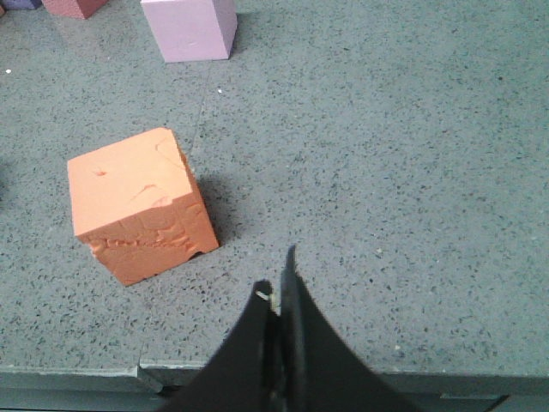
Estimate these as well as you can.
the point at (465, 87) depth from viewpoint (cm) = 32.8
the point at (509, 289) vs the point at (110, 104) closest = point at (509, 289)
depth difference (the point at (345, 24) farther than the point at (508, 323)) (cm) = 18.5
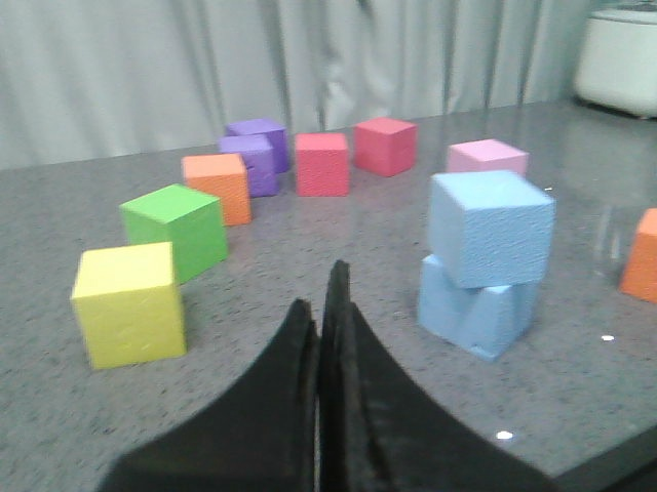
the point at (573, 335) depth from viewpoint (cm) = 38.0
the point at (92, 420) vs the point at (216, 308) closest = point at (92, 420)
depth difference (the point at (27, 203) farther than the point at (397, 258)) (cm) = 10.5
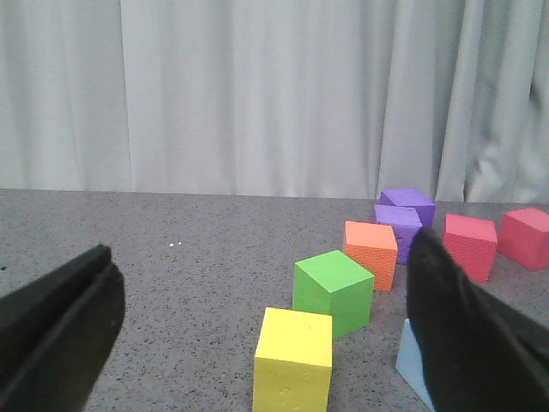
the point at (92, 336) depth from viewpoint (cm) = 8.3
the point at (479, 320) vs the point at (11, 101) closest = point at (479, 320)
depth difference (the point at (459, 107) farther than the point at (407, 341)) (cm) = 33.3
